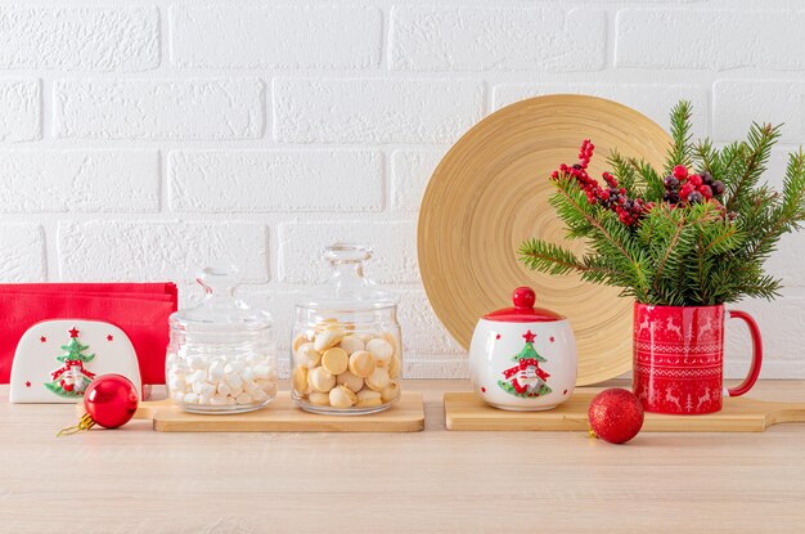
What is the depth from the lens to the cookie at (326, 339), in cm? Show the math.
Edge pixels: (313, 347), (342, 331)
Physical size parallel to the image plane ≈ 3.8 cm
Size in pixels = sqrt((342 - 313)^2 + (347 - 331)^2) = 33 px
Focal length ≈ 920 px
Distance from the camera = focal length * physical size / size in pixels = 920 * 3.8 / 33 = 105.9 cm
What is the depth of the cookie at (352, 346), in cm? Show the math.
Edge pixels: (339, 344), (364, 344)
Physical size parallel to the image plane ≈ 3.0 cm
Size in pixels = 364 - 339 = 25 px
Distance from the camera = focal length * physical size / size in pixels = 920 * 3.0 / 25 = 110.4 cm
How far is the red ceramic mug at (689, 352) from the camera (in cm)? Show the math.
Edge pixels: (632, 359), (763, 359)
Physical size parallel to the image plane ≈ 15.1 cm
Size in pixels = 763 - 632 = 131 px
Distance from the camera = focal length * physical size / size in pixels = 920 * 15.1 / 131 = 106.0 cm
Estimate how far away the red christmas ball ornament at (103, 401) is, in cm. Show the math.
Edge pixels: (58, 435), (133, 383)
Physical size parallel to the image plane ≈ 10.4 cm
Size in pixels = sqrt((133 - 58)^2 + (435 - 383)^2) = 91 px
Distance from the camera = focal length * physical size / size in pixels = 920 * 10.4 / 91 = 105.1 cm
